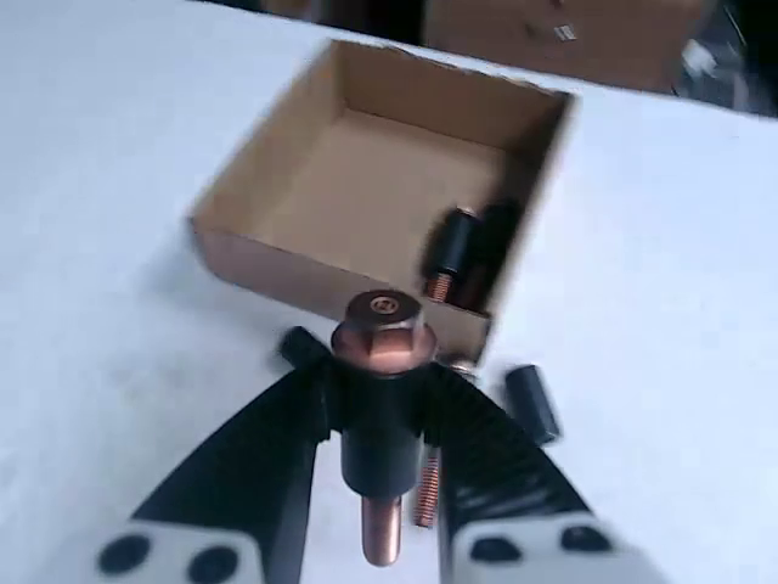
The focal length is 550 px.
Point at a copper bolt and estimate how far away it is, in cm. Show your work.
Location: (382, 514)
Opposite edges: (362, 532), (400, 532)
Size in pixels = 400 − 362 = 38 px
Physical size ≈ 1.0 cm
Distance = focal length × physical size ÷ size in pixels = 550 × 1.0 ÷ 38 = 14.5 cm
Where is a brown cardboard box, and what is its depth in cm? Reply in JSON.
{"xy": [384, 136], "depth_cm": 35.7}
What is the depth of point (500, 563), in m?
0.073
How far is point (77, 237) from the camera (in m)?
0.316
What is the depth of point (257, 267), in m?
0.270
